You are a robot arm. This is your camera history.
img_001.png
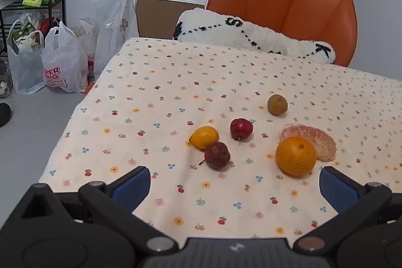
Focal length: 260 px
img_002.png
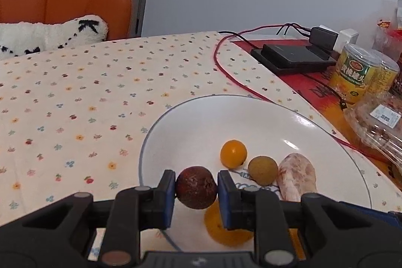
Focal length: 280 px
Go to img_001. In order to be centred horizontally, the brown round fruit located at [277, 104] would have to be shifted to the left.
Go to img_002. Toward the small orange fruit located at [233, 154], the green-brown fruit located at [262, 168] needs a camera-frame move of 1 inch left, 0 inches up and 0 inches forward.
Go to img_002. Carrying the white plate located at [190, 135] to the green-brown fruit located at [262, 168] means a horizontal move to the right in the frame.
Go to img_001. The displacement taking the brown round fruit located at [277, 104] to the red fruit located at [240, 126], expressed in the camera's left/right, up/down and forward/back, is 2 inches left, 1 inch down and 2 inches back.
